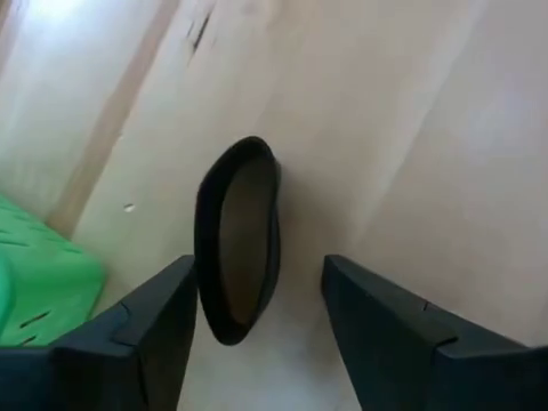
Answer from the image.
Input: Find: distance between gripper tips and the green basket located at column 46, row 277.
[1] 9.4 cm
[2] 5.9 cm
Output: 2
